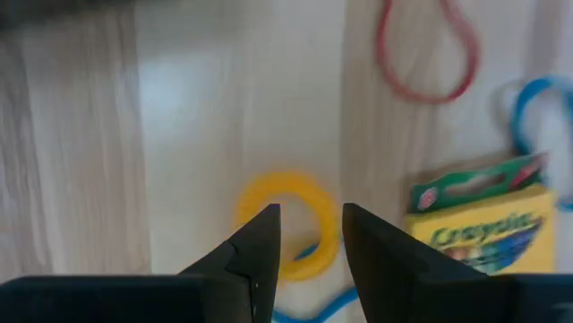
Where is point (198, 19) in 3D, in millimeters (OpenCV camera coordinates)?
(-37, -60, 118)

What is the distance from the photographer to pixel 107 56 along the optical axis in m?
0.12

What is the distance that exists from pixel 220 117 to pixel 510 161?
0.14 m

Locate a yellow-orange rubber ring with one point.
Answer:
(308, 194)

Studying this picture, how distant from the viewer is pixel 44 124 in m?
0.12

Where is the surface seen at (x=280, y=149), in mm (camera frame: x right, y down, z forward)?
(-3, -7, 133)

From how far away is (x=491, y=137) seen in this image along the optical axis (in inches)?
5.66

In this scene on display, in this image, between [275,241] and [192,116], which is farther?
[192,116]

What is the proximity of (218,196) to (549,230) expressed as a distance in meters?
0.16

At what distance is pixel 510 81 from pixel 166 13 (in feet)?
0.53

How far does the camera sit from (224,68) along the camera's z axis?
0.405 ft

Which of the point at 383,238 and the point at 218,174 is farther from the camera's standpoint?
the point at 218,174

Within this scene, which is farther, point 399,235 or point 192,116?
point 192,116

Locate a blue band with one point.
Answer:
[537, 117]

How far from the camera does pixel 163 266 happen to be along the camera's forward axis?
13.7 cm

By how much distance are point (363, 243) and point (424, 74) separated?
0.09m

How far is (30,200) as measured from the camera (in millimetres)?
125

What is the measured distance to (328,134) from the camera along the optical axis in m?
0.13

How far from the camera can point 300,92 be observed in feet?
0.42
